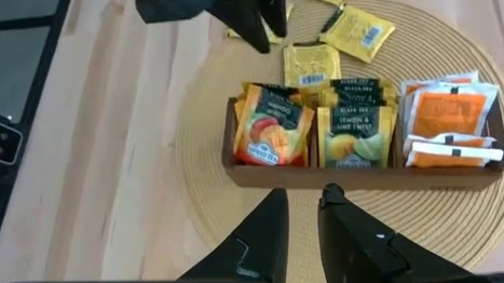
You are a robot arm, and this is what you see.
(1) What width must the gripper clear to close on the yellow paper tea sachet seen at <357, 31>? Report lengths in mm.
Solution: 73
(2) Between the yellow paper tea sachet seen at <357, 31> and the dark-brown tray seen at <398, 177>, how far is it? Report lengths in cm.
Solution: 19.6
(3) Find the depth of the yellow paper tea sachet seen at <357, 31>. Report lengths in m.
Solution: 0.420
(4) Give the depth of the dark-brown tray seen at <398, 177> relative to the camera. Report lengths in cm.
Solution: 31.4
